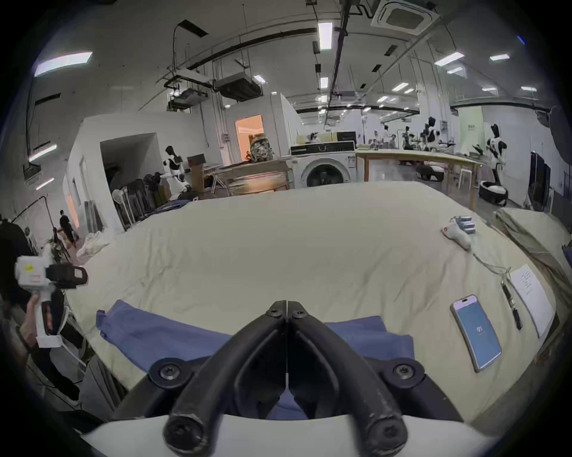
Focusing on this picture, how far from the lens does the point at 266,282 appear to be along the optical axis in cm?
36.4

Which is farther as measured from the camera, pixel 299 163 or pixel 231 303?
pixel 299 163

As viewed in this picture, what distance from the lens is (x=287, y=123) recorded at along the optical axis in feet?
19.427

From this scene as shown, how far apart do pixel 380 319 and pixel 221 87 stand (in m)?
6.266

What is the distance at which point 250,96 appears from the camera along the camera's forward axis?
4.958 meters

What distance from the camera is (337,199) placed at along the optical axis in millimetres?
780

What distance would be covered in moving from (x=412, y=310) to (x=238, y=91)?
6.508 m

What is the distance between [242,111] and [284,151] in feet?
7.851

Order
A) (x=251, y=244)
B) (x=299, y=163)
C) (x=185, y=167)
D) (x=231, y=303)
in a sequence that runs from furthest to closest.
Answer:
(x=185, y=167), (x=299, y=163), (x=251, y=244), (x=231, y=303)

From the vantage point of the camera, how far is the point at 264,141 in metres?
1.673

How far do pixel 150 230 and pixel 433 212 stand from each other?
4.615 ft

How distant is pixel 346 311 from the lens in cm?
26.3

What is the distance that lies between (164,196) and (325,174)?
15.703 ft

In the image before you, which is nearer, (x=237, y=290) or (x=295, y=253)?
(x=237, y=290)

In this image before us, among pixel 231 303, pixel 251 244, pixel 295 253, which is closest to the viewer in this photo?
pixel 231 303

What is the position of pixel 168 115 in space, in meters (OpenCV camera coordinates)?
(-3.864, -3.733, 3.847)

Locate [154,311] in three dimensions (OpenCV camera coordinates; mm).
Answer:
(-321, 202, 298)

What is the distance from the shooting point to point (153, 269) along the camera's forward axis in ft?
1.476

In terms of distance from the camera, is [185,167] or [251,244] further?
[185,167]

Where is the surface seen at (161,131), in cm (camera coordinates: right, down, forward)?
(-384.3, -298.6, 372.5)

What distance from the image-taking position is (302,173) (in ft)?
4.982

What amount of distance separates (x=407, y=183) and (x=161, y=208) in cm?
177.8

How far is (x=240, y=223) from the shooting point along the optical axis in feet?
2.251
